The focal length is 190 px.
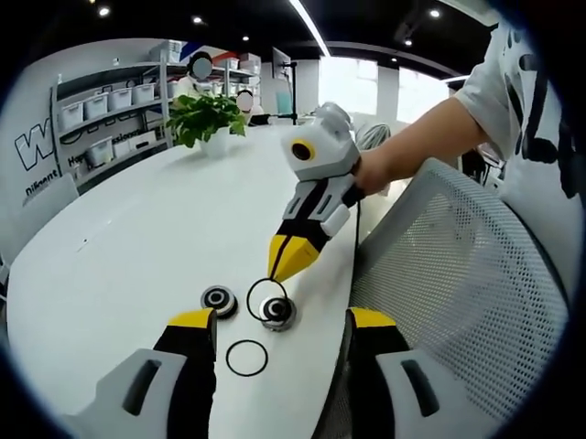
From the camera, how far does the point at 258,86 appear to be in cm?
392.3

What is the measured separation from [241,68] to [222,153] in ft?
12.902

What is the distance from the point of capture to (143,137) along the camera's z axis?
1786 millimetres

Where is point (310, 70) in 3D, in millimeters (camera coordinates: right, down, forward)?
(598, -4200, 4122)

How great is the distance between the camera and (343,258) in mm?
288

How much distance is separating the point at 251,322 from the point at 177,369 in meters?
0.165

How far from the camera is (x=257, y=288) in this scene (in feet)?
0.786

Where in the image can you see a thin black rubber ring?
[248, 294]

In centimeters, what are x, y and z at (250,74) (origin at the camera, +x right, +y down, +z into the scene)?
(-85.3, -327.0, 329.2)

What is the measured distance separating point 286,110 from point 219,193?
1.757 m

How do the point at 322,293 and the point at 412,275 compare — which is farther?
the point at 322,293

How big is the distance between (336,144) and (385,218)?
14.9cm

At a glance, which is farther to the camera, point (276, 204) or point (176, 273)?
point (276, 204)

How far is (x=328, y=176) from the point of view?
0.211 m

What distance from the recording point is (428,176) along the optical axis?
0.651 ft

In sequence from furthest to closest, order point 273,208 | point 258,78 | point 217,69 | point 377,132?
point 258,78, point 217,69, point 377,132, point 273,208

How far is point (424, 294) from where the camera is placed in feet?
0.521

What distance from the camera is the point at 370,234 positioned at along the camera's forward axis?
29.4 centimetres
